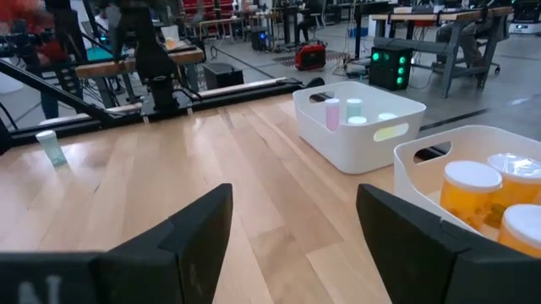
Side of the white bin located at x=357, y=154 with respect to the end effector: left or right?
right

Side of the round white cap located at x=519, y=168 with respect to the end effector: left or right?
right

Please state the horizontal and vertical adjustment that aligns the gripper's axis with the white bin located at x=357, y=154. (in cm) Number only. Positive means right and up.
(11.0, -8.0)

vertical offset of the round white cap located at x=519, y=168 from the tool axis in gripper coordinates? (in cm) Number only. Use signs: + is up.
-4.9

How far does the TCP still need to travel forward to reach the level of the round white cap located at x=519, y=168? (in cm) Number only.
14.2

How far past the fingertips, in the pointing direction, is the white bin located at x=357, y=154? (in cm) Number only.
25.8

